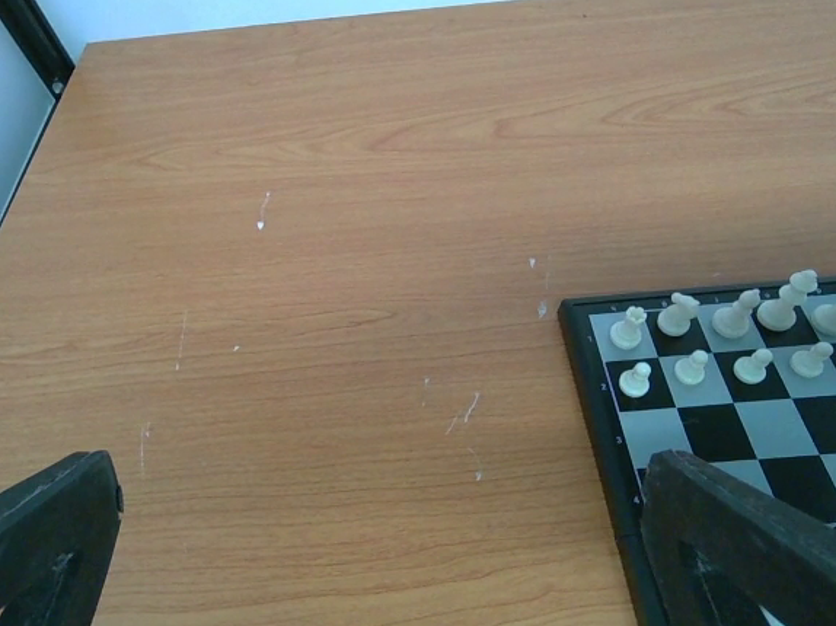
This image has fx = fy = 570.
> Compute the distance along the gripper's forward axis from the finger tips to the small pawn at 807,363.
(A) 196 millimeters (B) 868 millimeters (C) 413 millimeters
A
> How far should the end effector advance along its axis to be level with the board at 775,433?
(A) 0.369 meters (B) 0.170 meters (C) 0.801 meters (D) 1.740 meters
B
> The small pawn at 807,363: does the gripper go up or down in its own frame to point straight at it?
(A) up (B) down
B
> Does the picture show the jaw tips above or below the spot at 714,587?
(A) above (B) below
A
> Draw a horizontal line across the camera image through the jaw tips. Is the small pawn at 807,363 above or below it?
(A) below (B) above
B
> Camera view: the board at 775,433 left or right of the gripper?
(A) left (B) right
B
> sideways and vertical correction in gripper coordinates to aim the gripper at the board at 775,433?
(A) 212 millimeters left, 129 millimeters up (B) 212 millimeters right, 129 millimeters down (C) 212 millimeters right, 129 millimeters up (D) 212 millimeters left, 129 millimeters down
B
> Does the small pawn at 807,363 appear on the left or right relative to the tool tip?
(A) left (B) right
B
